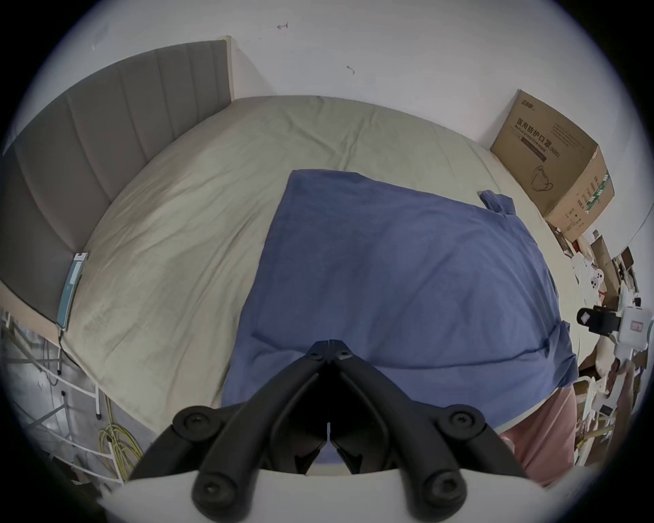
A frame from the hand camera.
Q: how far is it the point at (160,214) to the point at (291,351)
In inches, please.
A: 12.2 inches
Q: Please report the distance between the lens and the point at (374,424). In inches, please.
A: 2.0 inches
Q: Tell me the distance from the camera to the point at (425,192). In inches, please.
A: 13.1 inches
Q: Determine whether the point at (225,105) is positioned farther from the camera than the point at (160,214). Write 1 for yes and 0 for no.
A: 1
Q: distance camera the point at (291,351)
In inches, please.
A: 6.6 inches
Q: Please tell me the depth of the point at (298,145) as seen from the camera. In inches, please.
A: 14.7 inches
